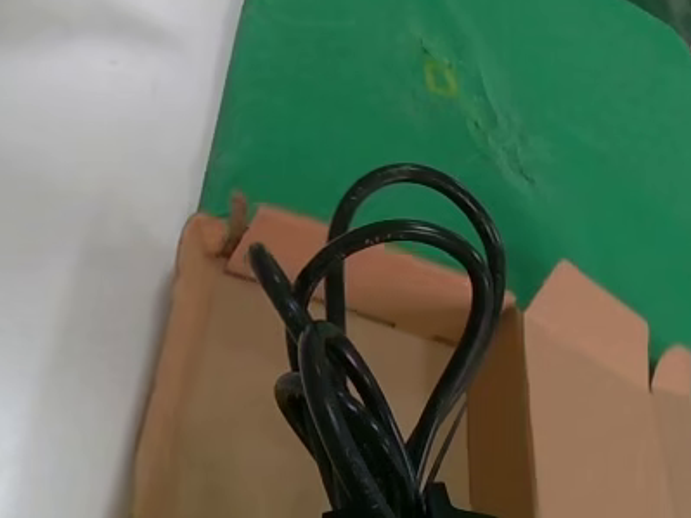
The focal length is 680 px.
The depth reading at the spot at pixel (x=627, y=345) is 50 cm.
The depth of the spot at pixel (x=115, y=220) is 38 cm.
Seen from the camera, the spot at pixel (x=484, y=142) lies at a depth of 56 cm.
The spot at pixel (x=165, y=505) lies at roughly 32 cm from the camera.
